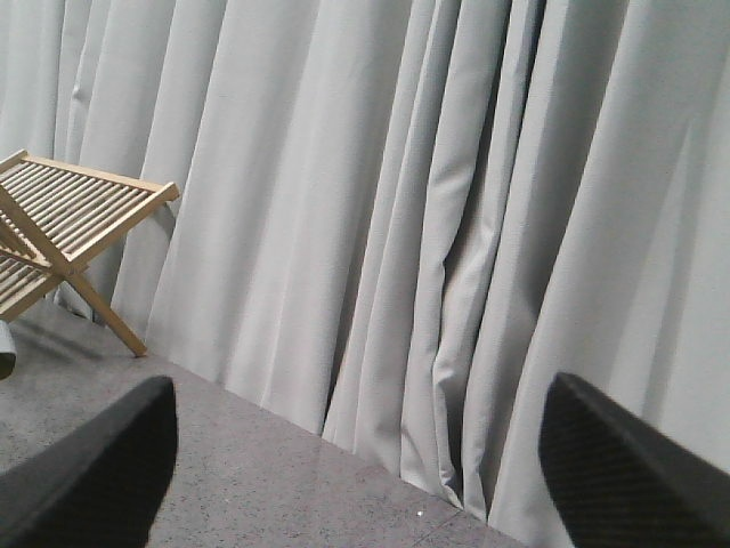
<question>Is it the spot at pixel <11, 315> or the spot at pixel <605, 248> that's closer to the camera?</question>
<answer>spot at pixel <605, 248></answer>
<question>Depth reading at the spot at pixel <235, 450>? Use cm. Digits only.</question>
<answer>62.9</answer>
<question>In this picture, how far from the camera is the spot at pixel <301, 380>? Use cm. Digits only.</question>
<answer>73.5</answer>
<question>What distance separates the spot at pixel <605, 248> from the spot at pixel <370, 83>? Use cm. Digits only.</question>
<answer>35.0</answer>
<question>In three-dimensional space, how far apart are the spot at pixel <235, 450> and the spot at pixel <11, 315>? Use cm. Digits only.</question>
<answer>33.5</answer>
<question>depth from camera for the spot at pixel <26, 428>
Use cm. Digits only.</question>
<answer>58.1</answer>
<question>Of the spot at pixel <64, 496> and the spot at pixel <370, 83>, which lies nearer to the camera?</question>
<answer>spot at pixel <64, 496></answer>
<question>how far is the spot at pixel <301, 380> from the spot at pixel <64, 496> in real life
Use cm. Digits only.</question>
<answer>67.5</answer>
